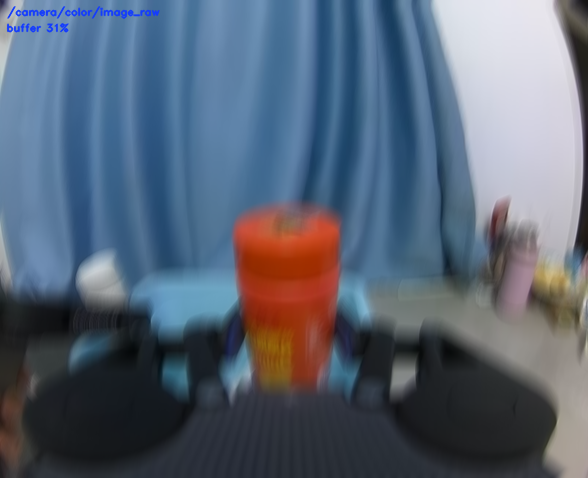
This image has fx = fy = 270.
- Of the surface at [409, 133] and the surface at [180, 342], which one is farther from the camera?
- the surface at [409, 133]
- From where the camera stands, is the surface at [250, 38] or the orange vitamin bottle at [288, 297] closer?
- the orange vitamin bottle at [288, 297]
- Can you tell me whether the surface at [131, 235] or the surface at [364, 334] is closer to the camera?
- the surface at [364, 334]
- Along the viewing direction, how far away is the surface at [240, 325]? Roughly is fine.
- 11 cm
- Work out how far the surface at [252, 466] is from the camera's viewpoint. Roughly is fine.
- 4 cm
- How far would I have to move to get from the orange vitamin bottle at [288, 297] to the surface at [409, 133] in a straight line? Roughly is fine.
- 60 cm
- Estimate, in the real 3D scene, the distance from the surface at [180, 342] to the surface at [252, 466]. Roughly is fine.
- 6 cm
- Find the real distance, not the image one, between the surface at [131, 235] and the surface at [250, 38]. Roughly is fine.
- 60 cm
